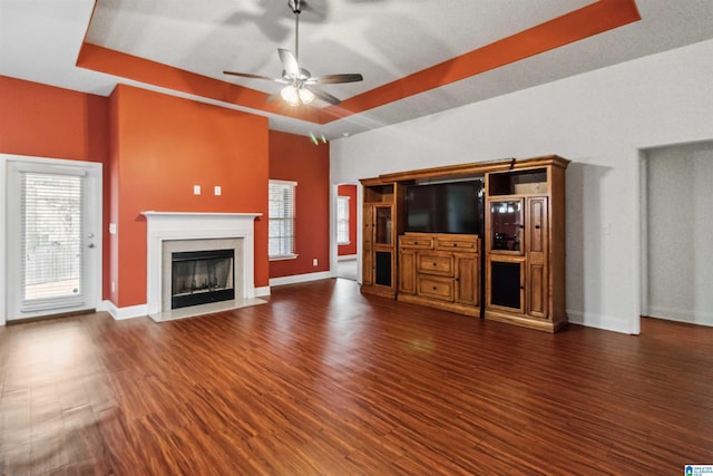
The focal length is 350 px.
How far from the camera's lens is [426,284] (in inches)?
207

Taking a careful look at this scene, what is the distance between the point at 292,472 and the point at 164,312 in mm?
3798

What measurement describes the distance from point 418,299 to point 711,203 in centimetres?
379

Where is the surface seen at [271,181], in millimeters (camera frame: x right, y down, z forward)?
(-1680, -1120, 6840)

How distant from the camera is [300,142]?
7.29m

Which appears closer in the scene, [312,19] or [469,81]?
[312,19]

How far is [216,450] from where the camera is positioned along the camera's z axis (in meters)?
1.92

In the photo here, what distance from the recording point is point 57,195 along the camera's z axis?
183 inches

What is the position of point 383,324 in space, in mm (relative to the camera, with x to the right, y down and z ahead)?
(335, 1066, 4254)

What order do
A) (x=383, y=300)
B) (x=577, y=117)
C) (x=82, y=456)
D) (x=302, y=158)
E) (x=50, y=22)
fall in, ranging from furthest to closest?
1. (x=302, y=158)
2. (x=383, y=300)
3. (x=577, y=117)
4. (x=50, y=22)
5. (x=82, y=456)

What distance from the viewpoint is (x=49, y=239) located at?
4.58 metres

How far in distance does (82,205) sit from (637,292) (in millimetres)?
7126

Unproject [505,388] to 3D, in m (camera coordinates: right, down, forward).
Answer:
(1.12, 1.13, 2.62)

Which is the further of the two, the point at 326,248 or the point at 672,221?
the point at 326,248

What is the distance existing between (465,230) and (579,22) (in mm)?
2614

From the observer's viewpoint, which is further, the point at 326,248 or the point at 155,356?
the point at 326,248

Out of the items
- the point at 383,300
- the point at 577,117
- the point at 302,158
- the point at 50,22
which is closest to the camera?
the point at 50,22

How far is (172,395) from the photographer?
254 centimetres

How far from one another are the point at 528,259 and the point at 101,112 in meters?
6.09

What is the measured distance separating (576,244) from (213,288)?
16.9 ft

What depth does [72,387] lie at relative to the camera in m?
2.66

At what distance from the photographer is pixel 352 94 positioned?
5.54 m

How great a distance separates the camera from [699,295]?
4.29m
